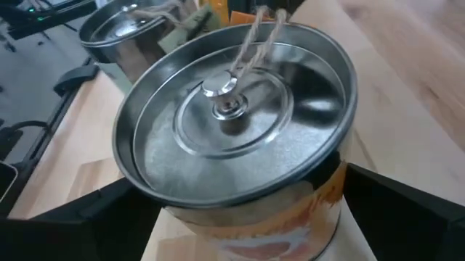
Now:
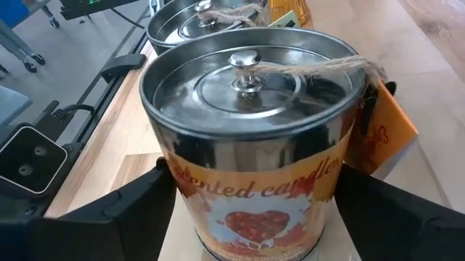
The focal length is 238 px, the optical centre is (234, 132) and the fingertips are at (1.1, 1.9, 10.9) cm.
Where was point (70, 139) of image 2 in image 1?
[21, 157]
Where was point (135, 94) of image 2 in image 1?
[90, 105]
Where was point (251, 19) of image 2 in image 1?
[172, 14]
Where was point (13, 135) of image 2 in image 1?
out of view
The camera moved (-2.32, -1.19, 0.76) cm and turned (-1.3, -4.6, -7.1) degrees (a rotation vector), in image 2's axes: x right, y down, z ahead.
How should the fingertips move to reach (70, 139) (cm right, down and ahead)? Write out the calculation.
Same point in image 1: (21, 157)
Lens distortion: small, but there's too little parallax to triangulate reliably
Estimated depth ~ 23.7 cm
Right of the camera ~ -16.5 cm
Down from the camera ~ 0.7 cm
Offset = (right, down, depth) - fingertips = (-16.5, 0.7, 23.7) - (1.1, 1.9, 10.9) = (-17.6, -1.2, 12.8) cm
Is that point where the fingertips would close? no
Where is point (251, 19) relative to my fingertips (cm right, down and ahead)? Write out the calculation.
Same point in image 1: (172, 14)
Lens distortion: small
With the camera's turn undone = (172, 14) rotated by (1.3, 4.6, 7.1) degrees = (207, 3)
Shift in x = 207 - 251 = -44 px
Pixels from centre = 207 - 234 = -27 px
Depth = (focal length * move right - pixels from centre * move ahead) / shift = (238 * (-2.32) - (-27) * 0.76) / (-44) = (-552.16 - (-20.52)) / (-44) = -531.64 / (-44) = 12.1 cm
Right of the camera = (x - centre x) * depth / focal length = (251 - 234) * 12.1 / 238 = 0.9 cm
Down from the camera = (y - centre y) * depth / focal length = (19 - 132) * 12.1 / 238 = -5.7 cm
Offset = (right, down, depth) - fingertips = (0.9, -5.7, 12.1) - (1.1, 1.9, 10.9) = (-0.2, -7.6, 1.2) cm
Is that point where the fingertips would close? no
